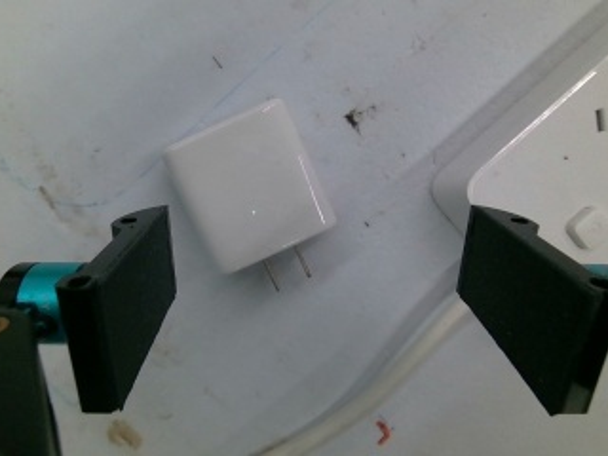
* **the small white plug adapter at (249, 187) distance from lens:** 147 mm
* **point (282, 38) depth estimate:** 161 mm
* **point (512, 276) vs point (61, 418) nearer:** Point (512, 276)
